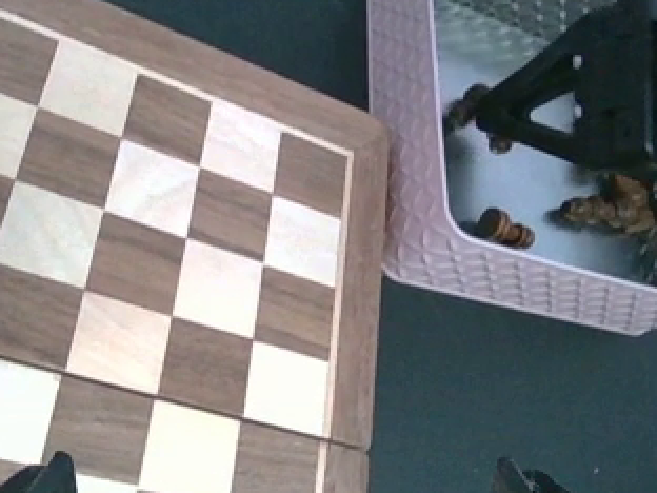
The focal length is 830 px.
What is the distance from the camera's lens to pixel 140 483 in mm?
251

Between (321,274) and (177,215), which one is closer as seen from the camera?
(177,215)

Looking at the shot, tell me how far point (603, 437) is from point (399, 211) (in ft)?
0.497

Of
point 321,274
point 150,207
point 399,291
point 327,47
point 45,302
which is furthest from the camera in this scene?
point 327,47

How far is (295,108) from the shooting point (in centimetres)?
33.8

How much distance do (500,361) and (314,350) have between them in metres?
0.115

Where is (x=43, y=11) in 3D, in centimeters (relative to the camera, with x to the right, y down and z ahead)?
(-10.4, -8.5, 29.2)

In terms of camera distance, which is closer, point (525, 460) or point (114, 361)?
point (114, 361)

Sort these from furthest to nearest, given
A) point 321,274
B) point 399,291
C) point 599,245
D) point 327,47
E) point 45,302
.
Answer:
1. point 599,245
2. point 327,47
3. point 399,291
4. point 321,274
5. point 45,302

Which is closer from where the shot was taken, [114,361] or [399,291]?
[114,361]

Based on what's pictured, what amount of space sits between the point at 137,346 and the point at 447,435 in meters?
0.147

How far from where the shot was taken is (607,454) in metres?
0.395

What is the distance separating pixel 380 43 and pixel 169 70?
12.4 centimetres

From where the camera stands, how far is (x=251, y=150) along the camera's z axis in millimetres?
318

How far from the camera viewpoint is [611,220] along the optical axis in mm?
437

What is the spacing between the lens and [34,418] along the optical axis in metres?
0.241

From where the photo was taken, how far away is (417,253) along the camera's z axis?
0.346 metres

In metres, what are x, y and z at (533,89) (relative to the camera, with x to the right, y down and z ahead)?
(0.091, -0.070, 0.372)

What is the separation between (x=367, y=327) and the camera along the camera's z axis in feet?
1.038

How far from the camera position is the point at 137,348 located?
0.265 m

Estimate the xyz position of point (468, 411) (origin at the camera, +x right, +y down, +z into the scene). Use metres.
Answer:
(0.060, 0.071, 0.359)

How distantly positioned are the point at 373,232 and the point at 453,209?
75 millimetres

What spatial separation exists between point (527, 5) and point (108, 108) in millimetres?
259
